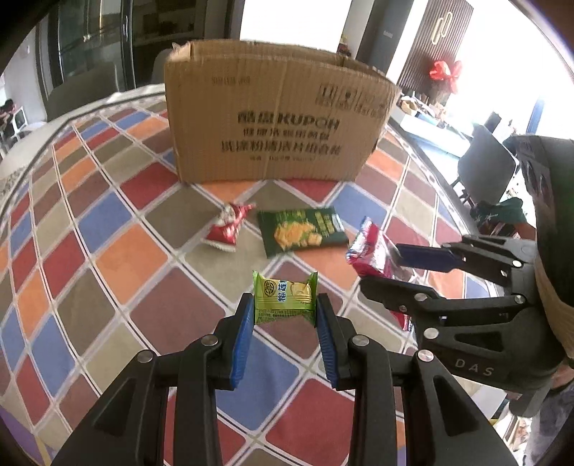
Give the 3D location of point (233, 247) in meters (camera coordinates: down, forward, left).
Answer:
(0.003, 0.189, 0.045)

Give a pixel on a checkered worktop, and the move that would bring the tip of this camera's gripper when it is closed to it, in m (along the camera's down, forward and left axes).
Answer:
(108, 222), offset (-0.059, 0.062, 0.201)

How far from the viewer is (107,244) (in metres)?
0.179

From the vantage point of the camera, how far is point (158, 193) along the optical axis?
22.5cm

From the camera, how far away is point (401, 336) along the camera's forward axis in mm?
181

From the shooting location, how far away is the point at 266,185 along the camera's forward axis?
10.06 inches

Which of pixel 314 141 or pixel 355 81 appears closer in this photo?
pixel 355 81

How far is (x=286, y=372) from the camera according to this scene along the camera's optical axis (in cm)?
15.2

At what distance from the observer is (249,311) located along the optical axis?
3.89 inches

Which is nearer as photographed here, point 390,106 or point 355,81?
point 355,81

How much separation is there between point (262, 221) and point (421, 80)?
2.792 m

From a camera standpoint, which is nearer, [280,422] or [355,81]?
[280,422]

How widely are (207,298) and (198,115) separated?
0.533ft

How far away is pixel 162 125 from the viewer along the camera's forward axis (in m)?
0.308

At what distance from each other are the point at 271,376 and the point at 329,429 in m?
0.069

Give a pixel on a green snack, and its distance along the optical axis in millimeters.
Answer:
[285,296], 114 millimeters

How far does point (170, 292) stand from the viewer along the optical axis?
0.558 feet

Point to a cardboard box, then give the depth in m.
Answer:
[273, 118], 0.184 m

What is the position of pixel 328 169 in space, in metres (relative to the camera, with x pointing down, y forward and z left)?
(-0.092, 0.258, -0.055)

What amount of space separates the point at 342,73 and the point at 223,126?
0.121 metres
